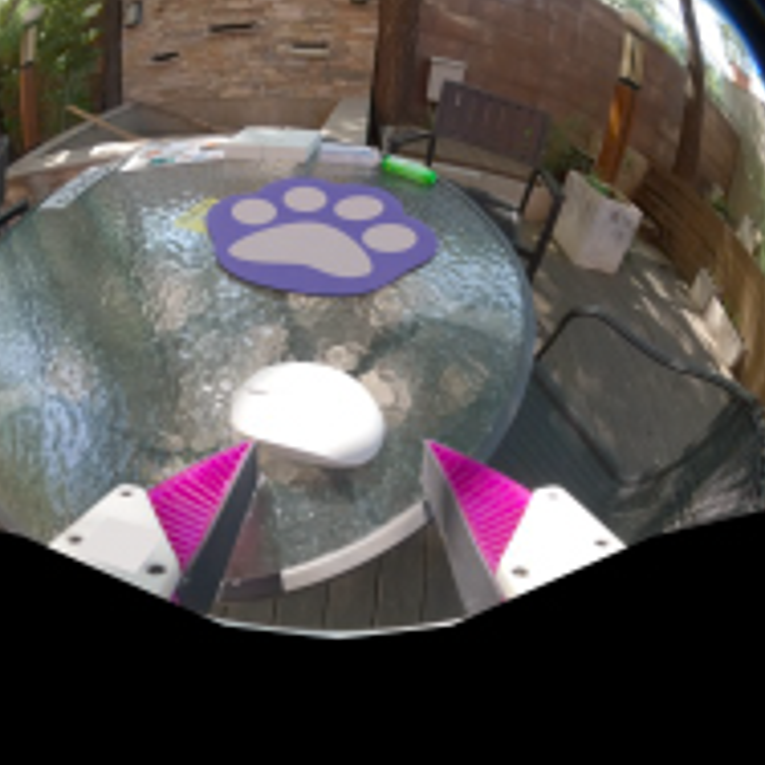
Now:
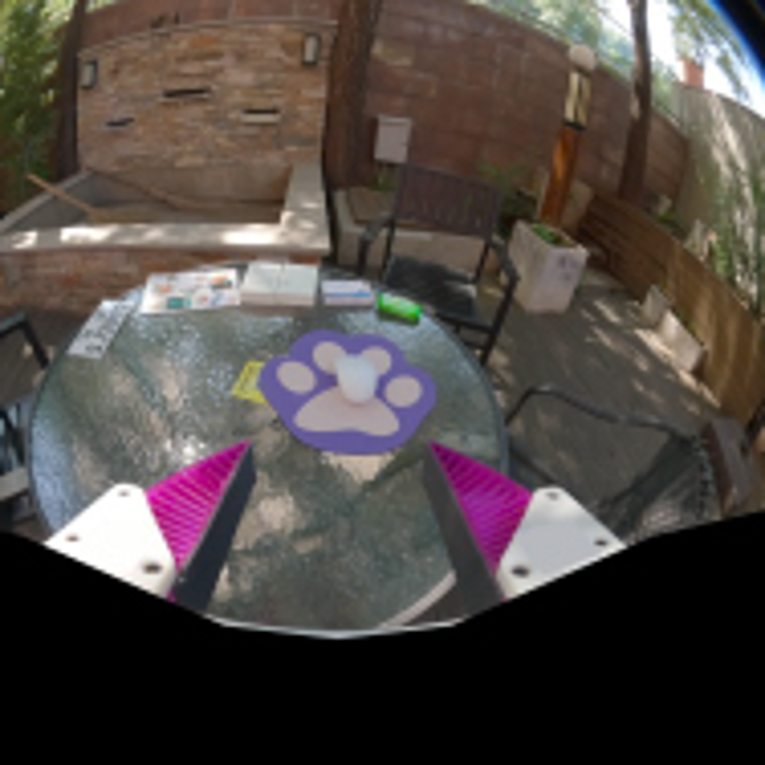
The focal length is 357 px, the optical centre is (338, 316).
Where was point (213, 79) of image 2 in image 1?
[261, 14]
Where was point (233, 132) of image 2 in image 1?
[281, 64]
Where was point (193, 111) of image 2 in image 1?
[239, 45]
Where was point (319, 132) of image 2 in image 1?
[369, 67]
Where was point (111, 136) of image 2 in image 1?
[156, 69]
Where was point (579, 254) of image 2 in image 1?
[633, 213]
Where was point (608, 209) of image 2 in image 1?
[663, 184]
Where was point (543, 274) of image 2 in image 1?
[594, 226]
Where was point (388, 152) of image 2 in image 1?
[441, 93]
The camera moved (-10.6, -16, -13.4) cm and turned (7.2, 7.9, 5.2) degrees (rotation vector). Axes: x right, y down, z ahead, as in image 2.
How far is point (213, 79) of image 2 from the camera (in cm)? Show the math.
In image 1: (261, 14)
Lens distortion: too large to triangulate
Depth ≈ 249.5 cm
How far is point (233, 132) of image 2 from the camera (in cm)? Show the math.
In image 1: (281, 64)
Lens distortion: too large to triangulate
Depth ≈ 283.1 cm
